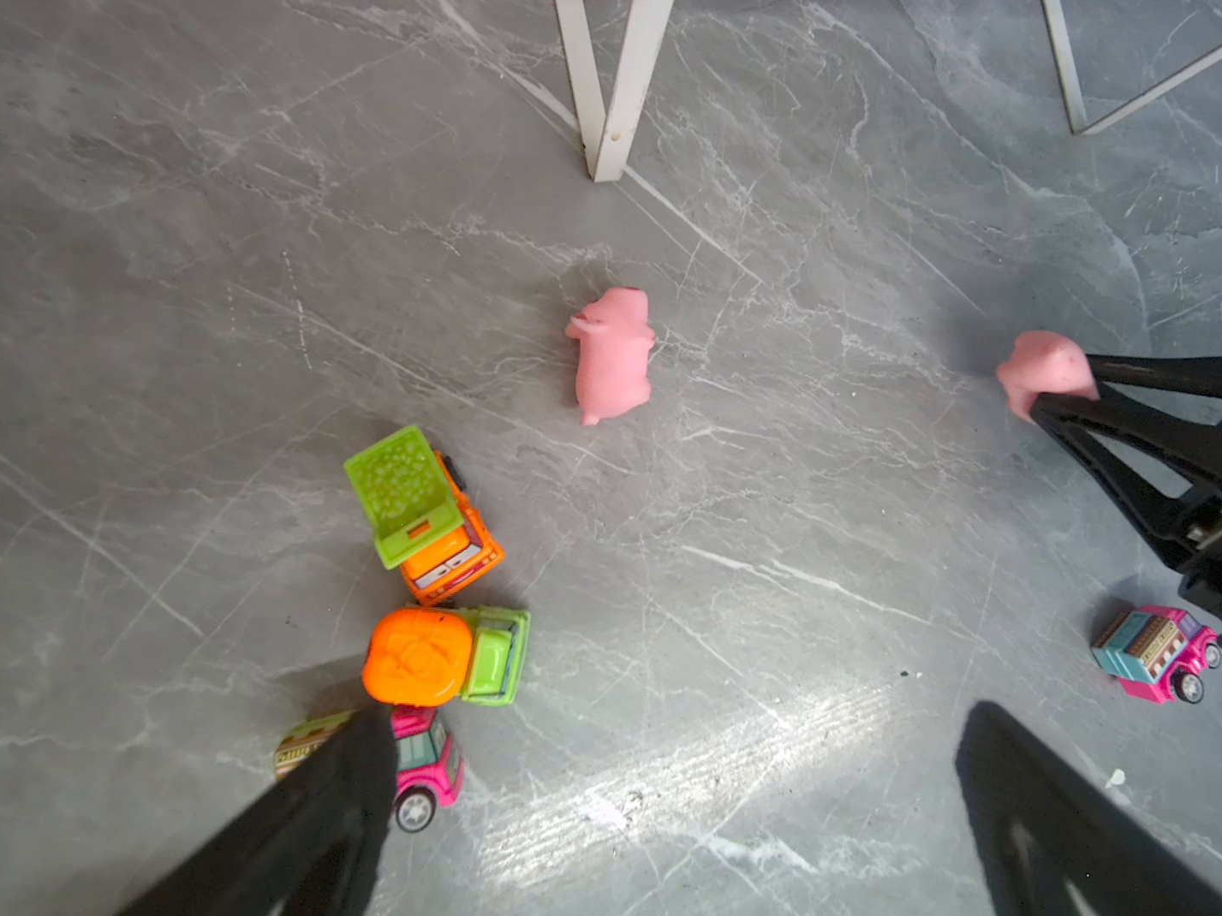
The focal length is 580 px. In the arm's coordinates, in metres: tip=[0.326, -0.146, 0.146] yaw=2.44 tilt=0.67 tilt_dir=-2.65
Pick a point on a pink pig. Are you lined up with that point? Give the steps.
Pink pig: at (614, 335)
Spot straight below the gripper: (576, 604)
Gap right in the image ≈ 0.007 m
Gap up in the image ≈ 0.091 m
Image right, in the arm's axes = (cos(yaw), sin(yaw)) = (cos(2.44), sin(2.44)) = (-0.764, 0.645)
Image up, in the arm's axes = (-sin(yaw), cos(yaw)) = (-0.645, -0.764)
Move = gap right × image right + gap up × image up = 0.007 × (-0.764, 0.645) + 0.091 × (-0.645, -0.764) = (-0.064, -0.065) m
New position = tip + move = (0.326, -0.146) + (-0.064, -0.065) = (0.262, -0.211) m
Distance to move = √((-0.064)² + (-0.065)²) = 0.091 m
Lined up (within 0.02 m)? 0.091 ≥ 0.02, so no
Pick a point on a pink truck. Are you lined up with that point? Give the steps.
Pink truck: at (1157, 648)
Spot straight below the gripper: (576, 604)
Gap right in the image ≈ 0.268 m
Gap up in the image ≈ -0.029 m
Image right, in the arm's axes = (cos(yaw), sin(yaw)) = (cos(2.44), sin(2.44)) = (-0.764, 0.645)
Image up, in the arm's axes = (-sin(yaw), cos(yaw)) = (-0.645, -0.764)
Move = gap right × image right + gap up × image up = 0.268 × (-0.764, 0.645) + (-0.029) × (-0.645, -0.764) = (-0.186, 0.195) m
New position = tip + move = (0.326, -0.146) + (-0.186, 0.195) = (0.140, 0.049) m
Distance to move = √((-0.186)² + 0.195²) = 0.269 m
Lined up (within 0.02 m)? 0.269 ≥ 0.02, so no
